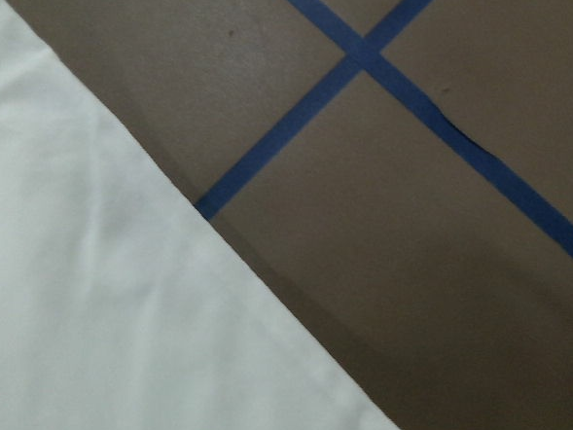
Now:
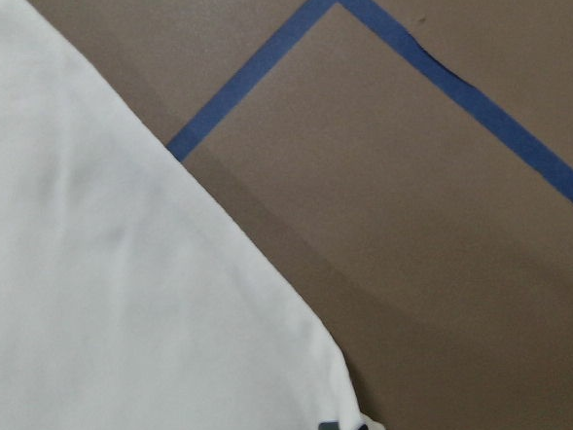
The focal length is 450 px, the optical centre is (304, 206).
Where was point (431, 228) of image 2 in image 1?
[453, 295]
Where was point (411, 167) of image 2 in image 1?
[434, 234]
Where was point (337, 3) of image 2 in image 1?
[362, 71]
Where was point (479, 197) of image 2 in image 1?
[500, 266]
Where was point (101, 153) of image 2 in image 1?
[131, 211]
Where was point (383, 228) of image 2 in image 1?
[405, 293]
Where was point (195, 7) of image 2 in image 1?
[224, 70]
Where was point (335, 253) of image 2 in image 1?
[357, 317]
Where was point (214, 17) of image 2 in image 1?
[243, 81]
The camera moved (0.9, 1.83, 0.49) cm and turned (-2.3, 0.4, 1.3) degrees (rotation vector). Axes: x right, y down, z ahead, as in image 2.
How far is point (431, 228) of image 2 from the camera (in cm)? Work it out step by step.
Same point in image 1: (453, 295)
Lens distortion: small
Corrected for the turn = (453, 295) rotated by (2.3, -0.4, -1.3) degrees = (450, 273)
Shift in y = 273 - 228 = 45 px
Pixels from centre = 273 - 206 = 67 px
Depth = (focal length * move down - pixels from centre * move ahead) / shift = (450 * 1.83 - 67 * 0.49) / 45 = (823.5 - 32.83) / 45 = 790.67 / 45 = 17.6 cm
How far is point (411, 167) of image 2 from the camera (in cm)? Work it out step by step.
Same point in image 1: (434, 234)
Lens distortion: small
Corrected for the turn = (434, 234) rotated by (2.3, -0.4, -1.3) degrees = (431, 213)
Shift in y = 213 - 167 = 46 px
Pixels from centre = 213 - 206 = 7 px
Depth = (focal length * move down - pixels from centre * move ahead) / shift = (450 * 1.83 - 7 * 0.49) / 46 = (823.5 - 3.43) / 46 = 820.07 / 46 = 17.8 cm
